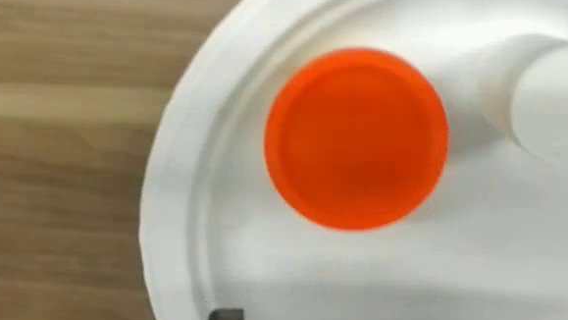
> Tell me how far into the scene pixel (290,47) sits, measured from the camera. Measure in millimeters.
Its depth is about 238mm.
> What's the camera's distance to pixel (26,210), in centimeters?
Roughly 26.7cm.
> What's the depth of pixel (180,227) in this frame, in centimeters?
I'd estimate 24.5cm.
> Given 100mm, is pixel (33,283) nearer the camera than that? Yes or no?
No.
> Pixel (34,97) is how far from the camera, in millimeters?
Depth: 256mm.
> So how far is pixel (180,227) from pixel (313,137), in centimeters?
Looks like 6.9cm.
